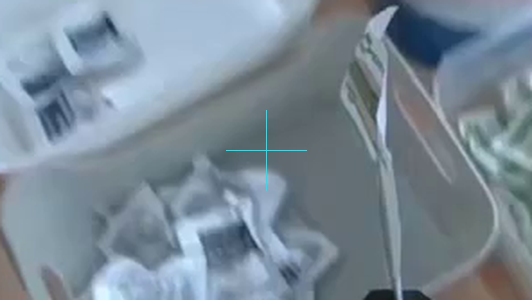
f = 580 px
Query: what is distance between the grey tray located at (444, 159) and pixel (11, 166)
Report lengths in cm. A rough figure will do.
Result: 20 cm
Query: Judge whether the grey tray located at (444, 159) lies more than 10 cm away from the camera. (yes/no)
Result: yes
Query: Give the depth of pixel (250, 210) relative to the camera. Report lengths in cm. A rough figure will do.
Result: 30 cm
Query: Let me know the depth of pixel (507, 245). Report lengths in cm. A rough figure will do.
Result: 30 cm
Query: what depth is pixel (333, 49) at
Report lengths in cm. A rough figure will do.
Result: 30 cm
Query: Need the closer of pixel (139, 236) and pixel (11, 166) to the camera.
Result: pixel (11, 166)
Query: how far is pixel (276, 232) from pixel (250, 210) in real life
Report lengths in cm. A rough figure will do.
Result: 2 cm
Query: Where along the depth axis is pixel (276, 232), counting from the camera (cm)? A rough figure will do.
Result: 31 cm
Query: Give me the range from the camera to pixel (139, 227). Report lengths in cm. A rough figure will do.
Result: 33 cm
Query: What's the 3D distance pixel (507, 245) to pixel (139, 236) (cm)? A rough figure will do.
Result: 20 cm
